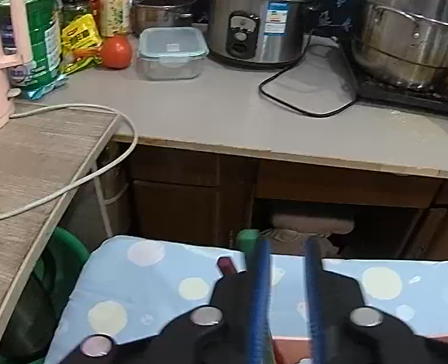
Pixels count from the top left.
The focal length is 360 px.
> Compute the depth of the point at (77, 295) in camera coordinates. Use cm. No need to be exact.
~40 cm
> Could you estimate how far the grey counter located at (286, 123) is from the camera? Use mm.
~645 mm
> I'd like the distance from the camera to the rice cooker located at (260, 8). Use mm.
~714 mm
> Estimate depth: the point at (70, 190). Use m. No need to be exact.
~0.45 m
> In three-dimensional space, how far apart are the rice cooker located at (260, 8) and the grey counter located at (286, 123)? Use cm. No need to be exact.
~28 cm
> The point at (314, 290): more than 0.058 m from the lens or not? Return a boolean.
True
